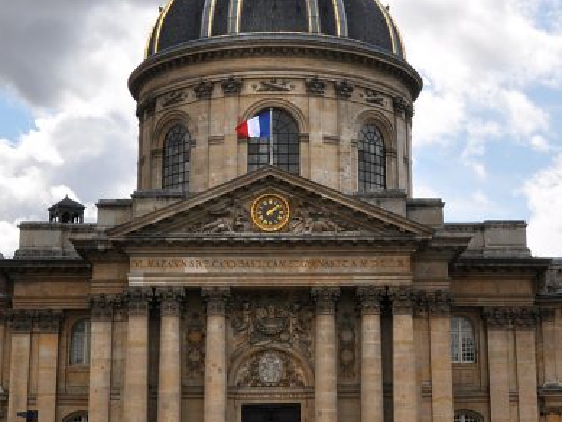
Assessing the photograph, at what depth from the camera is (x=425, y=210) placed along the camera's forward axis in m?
51.1

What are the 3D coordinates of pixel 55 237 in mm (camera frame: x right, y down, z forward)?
(-9693, 1138, 52538)

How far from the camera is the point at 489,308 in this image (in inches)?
2003

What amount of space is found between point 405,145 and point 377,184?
9.56 feet

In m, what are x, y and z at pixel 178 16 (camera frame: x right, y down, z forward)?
(-5.02, -9.50, 59.09)

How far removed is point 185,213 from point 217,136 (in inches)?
366

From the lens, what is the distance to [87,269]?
5149cm

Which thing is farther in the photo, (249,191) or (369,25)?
(369,25)

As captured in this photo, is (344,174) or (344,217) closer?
(344,217)

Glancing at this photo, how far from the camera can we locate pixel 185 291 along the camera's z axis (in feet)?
154

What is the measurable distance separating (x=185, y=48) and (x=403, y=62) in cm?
1056

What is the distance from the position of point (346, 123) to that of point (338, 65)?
9.10ft

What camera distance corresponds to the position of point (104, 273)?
1942 inches

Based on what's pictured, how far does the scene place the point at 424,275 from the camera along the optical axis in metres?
48.4

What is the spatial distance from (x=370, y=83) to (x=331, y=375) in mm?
16633

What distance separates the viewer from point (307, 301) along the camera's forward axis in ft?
157

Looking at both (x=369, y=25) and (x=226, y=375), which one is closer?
(x=226, y=375)

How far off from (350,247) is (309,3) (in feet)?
50.1

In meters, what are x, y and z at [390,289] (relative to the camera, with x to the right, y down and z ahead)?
(4.19, 2.99, 46.52)

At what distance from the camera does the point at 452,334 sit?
51.6 metres

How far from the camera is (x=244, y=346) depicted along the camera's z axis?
47.9m
